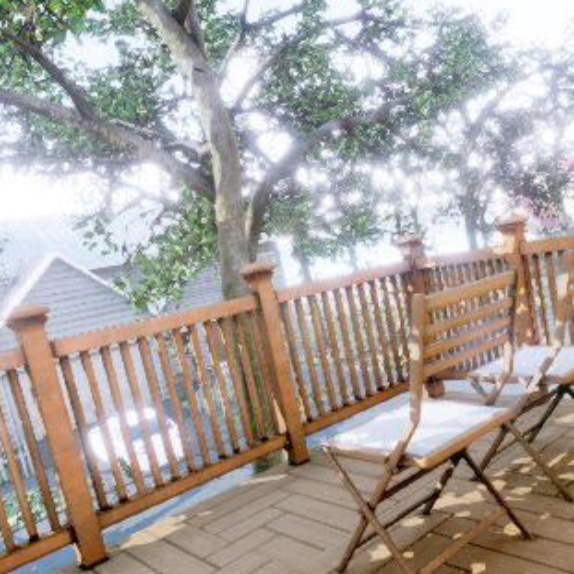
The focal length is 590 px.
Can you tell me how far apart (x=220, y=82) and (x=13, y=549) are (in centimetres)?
1743

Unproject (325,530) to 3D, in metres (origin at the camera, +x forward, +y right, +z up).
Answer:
(2.33, 0.16, -0.99)

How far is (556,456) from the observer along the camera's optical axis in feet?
8.09

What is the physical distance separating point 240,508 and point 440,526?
40.8 inches

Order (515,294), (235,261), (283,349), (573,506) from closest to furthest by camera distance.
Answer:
1. (515,294)
2. (573,506)
3. (283,349)
4. (235,261)

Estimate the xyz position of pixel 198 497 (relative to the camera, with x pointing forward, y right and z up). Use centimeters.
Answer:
(1428, -203, -507)

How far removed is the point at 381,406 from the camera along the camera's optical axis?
18.4m

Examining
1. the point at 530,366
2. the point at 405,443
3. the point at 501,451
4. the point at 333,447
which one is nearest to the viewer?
the point at 405,443

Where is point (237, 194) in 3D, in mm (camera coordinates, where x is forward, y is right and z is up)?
(8846, -643, 1289)

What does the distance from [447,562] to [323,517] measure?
0.70m

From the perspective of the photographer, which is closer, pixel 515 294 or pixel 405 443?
pixel 405 443

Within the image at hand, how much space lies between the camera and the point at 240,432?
19173 millimetres

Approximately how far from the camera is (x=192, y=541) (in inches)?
100

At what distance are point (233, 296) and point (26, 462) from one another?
14.5m

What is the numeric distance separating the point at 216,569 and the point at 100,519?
24.5 inches

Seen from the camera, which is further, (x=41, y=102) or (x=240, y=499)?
(x=41, y=102)

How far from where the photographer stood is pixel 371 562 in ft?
6.56

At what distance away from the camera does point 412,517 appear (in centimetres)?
225

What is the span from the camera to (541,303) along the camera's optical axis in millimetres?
3129

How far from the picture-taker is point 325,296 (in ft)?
11.2

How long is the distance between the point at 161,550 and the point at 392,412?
1236 mm

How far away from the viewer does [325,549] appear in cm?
218
